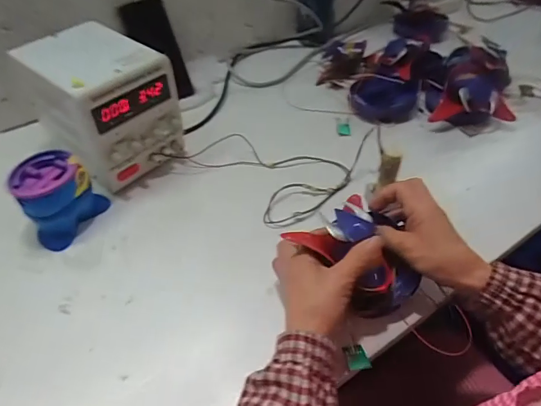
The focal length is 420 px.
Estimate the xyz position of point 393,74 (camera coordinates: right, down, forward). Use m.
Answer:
(0.204, -0.212, 0.695)

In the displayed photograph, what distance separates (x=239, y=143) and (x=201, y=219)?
12.9 cm

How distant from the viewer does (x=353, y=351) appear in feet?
1.335

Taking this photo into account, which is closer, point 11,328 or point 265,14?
point 11,328

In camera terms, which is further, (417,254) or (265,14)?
(265,14)

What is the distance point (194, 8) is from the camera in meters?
0.705

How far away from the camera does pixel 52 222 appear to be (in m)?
0.496

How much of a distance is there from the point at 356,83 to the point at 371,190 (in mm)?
255

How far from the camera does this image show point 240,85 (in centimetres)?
75.7

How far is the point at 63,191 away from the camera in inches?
19.22

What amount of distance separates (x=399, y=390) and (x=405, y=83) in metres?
0.480

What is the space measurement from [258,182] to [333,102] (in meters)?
0.217

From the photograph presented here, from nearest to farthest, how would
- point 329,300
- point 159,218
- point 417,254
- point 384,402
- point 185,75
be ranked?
point 329,300 < point 417,254 < point 159,218 < point 384,402 < point 185,75

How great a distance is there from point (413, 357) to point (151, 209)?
0.434m

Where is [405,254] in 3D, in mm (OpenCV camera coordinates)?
(133, 51, 414)

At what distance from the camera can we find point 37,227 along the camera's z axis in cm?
50.4

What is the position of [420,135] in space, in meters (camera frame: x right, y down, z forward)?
(0.234, -0.105, 0.652)

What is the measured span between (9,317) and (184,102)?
0.407m

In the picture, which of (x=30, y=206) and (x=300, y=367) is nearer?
(x=300, y=367)

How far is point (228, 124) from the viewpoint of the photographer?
699 millimetres

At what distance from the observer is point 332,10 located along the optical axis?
2.652 ft

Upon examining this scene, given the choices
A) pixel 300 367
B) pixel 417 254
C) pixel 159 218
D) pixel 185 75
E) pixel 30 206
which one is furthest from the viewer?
pixel 185 75

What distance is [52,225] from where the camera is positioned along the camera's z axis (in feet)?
1.633
